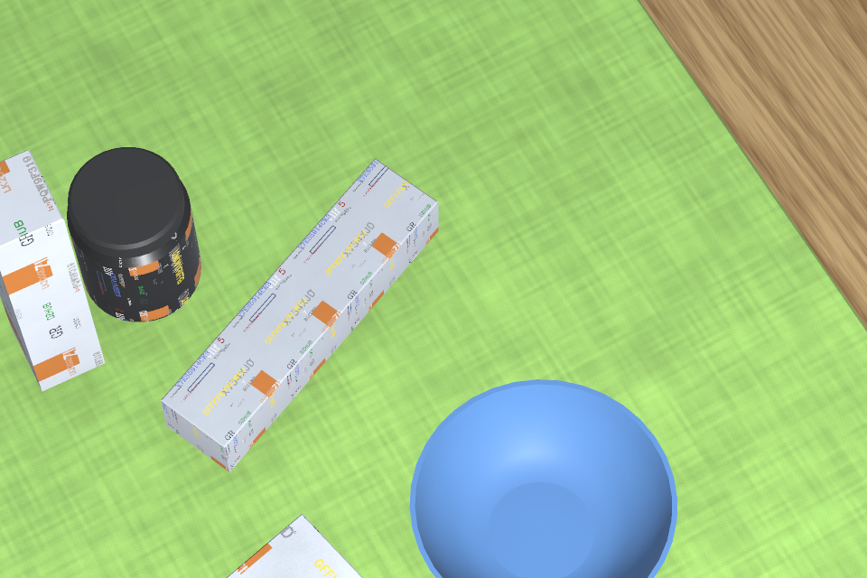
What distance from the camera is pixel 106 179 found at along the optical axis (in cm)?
154.5

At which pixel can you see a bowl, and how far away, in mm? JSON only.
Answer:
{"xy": [543, 488], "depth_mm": 1567}

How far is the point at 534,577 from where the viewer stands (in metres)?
1.544

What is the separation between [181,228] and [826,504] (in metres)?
0.401

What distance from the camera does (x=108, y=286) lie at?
5.158 ft

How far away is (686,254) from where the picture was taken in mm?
1634

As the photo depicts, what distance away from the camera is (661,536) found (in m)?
1.517

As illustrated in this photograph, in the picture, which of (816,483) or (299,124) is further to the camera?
(299,124)

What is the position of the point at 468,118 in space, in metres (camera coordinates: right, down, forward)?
(0.021, -0.104, 1.674)

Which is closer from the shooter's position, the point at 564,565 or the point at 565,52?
the point at 564,565

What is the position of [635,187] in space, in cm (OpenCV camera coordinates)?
(12.2, -6.1, 165.3)

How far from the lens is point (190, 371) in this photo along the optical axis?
1.560 meters

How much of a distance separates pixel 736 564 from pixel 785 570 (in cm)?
2.8

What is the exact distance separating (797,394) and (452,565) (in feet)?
0.761

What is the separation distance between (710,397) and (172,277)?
1.051ft

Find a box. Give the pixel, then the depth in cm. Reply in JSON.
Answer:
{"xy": [301, 315], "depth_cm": 157.5}

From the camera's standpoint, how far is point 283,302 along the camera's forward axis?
157.8 cm

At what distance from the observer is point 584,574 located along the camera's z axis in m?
1.544

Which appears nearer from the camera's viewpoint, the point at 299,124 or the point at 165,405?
the point at 165,405
